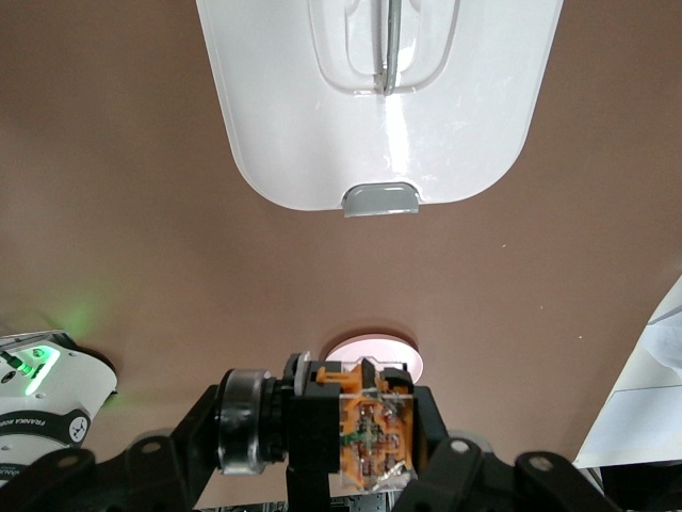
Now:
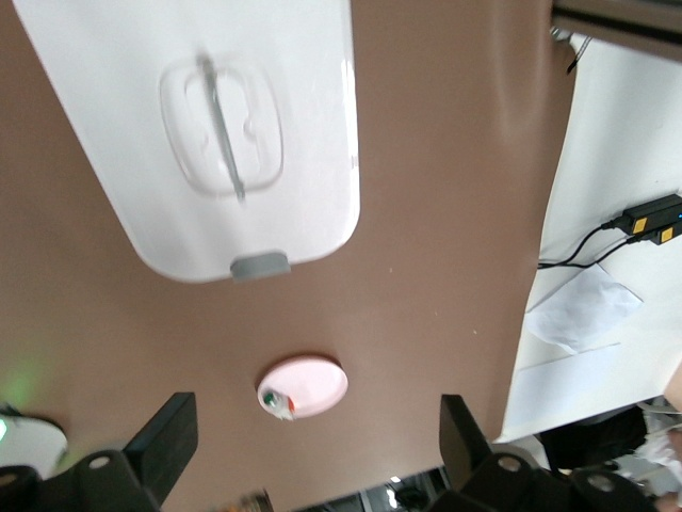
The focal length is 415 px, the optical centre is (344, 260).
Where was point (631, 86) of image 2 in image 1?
out of view
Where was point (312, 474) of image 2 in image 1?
hidden
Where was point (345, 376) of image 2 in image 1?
[422, 362]
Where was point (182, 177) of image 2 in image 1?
[312, 56]
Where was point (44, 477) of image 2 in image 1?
[91, 415]
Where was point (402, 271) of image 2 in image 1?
[517, 249]
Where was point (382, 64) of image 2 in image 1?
out of view
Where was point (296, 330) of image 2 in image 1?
[378, 301]
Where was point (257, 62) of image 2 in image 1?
out of view
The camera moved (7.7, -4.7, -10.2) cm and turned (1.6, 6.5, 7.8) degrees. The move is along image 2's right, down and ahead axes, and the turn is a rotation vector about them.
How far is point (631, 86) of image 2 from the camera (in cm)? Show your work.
Same point in image 1: out of view, so can't triangulate
Depth by eye ~ 59.9 cm
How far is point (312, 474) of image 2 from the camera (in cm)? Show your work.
Same point in image 1: hidden, so can't triangulate
Depth by eye ~ 110.4 cm
